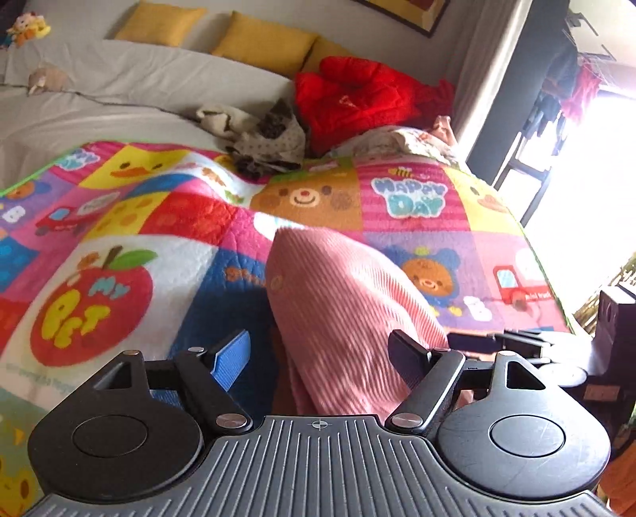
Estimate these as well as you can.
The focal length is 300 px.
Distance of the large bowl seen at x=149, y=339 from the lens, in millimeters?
This photo doesn't show any large bowl.
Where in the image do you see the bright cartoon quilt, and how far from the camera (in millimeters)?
x=167, y=223, 282 millimetres
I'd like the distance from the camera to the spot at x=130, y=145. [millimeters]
About 574 millimetres from the camera.
